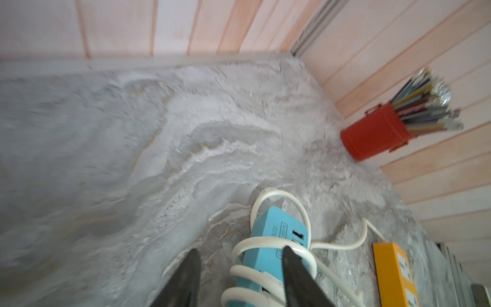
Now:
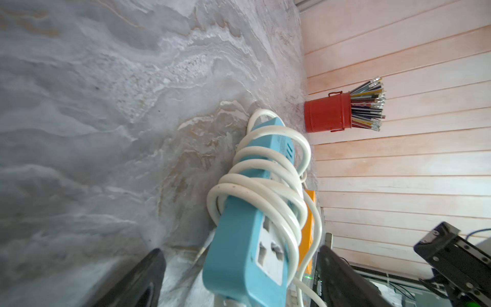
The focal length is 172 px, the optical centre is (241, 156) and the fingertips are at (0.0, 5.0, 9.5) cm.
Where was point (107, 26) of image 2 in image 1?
[92, 234]
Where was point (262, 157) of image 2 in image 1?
[244, 281]
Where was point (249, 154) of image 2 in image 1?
[235, 276]
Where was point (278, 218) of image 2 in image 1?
out of view
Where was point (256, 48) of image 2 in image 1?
[245, 136]
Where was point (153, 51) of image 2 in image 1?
[131, 224]
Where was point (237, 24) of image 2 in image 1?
[216, 135]
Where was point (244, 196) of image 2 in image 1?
out of view
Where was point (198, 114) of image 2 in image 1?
[184, 247]
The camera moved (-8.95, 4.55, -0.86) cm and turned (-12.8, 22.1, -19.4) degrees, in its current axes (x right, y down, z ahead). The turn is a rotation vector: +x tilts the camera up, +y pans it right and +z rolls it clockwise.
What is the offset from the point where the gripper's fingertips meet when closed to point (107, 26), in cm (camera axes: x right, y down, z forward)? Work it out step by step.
In image 1: (92, 234)
Lens distortion: small
Without the rotation = (92, 234) rotated by (12.8, -22.1, 19.4) degrees = (-105, 128)
Disparity in x = -105 - 107 = -212 px
Pixels from centre = -105 - 241 = -346 px
Depth = (focal length · move right - pixels from centre · move ahead) / disparity = (172 · (-8.95) - (-346) · (-0.86)) / (-212) = (-1539.4 - 297.56) / (-212) = -1836.96 / (-212) = 8.7 cm
Right of the camera ≈ -6.8 cm
Down from the camera ≈ -6.2 cm
Offset = (right, down, depth) - fingertips = (-6.8, -6.2, 8.7) - (0.0, 5.0, 9.5) = (-6.8, -11.2, -0.8) cm
Would closing now pinch that exact spot? no
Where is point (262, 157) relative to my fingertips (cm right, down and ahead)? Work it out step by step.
In image 1: (244, 281)
Lens distortion: small
Without the rotation = (244, 281) rotated by (12.8, -22.1, 19.4) degrees = (143, 223)
Disparity in x = 143 - 262 = -119 px
Pixels from centre = 143 - 241 = -98 px
Depth = (focal length · move right - pixels from centre · move ahead) / disparity = (172 · (-8.95) - (-98) · (-0.86)) / (-119) = (-1539.4 - 84.28) / (-119) = -1623.68 / (-119) = 13.6 cm
Right of the camera = (x - centre x) · depth / focal length = (262 - 241) · 13.6 / 172 = 1.7 cm
Down from the camera = (y - centre y) · depth / focal length = (157 - 156) · 13.6 / 172 = 0.1 cm
Offset = (right, down, depth) - fingertips = (1.7, 0.1, 13.6) - (0.0, 5.0, 9.5) = (1.7, -4.9, 4.1) cm
Would closing now pinch that exact spot? no
